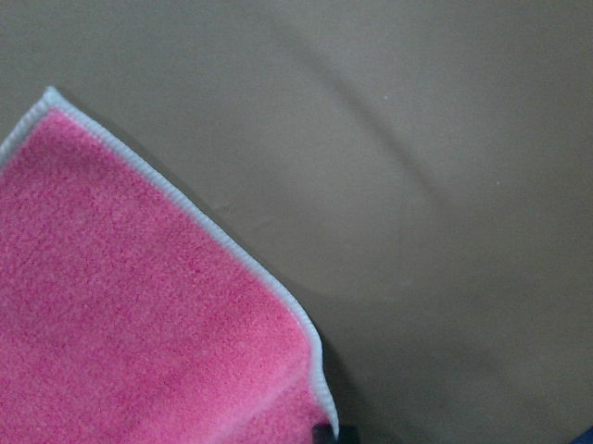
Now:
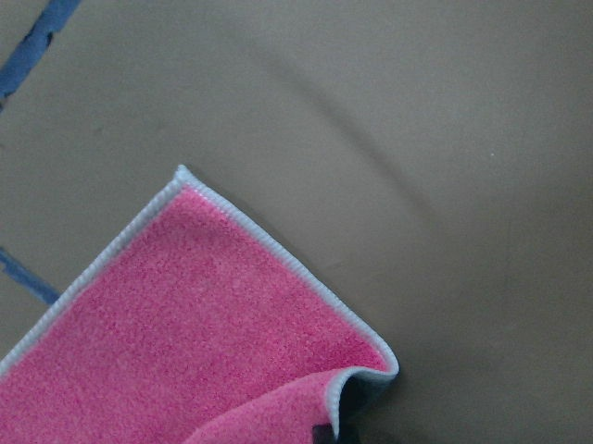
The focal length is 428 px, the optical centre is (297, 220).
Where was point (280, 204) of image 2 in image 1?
[158, 131]
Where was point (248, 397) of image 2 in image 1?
[137, 337]
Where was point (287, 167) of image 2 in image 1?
[163, 90]
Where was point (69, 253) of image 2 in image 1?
out of view
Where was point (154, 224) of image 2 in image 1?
[23, 149]
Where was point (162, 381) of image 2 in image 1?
[46, 319]
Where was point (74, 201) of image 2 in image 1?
out of view
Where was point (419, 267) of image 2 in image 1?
[309, 201]
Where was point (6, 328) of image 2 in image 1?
out of view
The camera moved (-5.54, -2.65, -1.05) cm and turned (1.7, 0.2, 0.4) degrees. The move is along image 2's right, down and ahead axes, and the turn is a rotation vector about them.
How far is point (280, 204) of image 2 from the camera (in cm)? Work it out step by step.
Same point in image 1: (158, 131)
Lens distortion: small
With the camera's turn undone = (158, 131) rotated by (-1.7, -0.2, -0.4) degrees = (157, 145)
Shift in x = 157 - 280 = -123 px
Pixels from centre = 157 - 297 = -140 px
Depth = (focal length × move right - pixels from centre × move ahead) / shift = (428 × (-5.54) - (-140) × (-1.05)) / (-123) = (-2371.12 - 147) / (-123) = -2518.12 / (-123) = 20.5 cm
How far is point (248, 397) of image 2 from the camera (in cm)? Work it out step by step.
Same point in image 1: (137, 337)
Lens distortion: small
With the camera's turn undone = (137, 337) rotated by (-1.7, -0.2, -0.4) degrees = (135, 352)
Shift in x = 135 - 248 = -113 px
Pixels from centre = 135 - 297 = -162 px
Depth = (focal length × move right - pixels from centre × move ahead) / shift = (428 × (-5.54) - (-162) × (-1.05)) / (-113) = (-2371.12 - 170.1) / (-113) = -2541.22 / (-113) = 22.5 cm
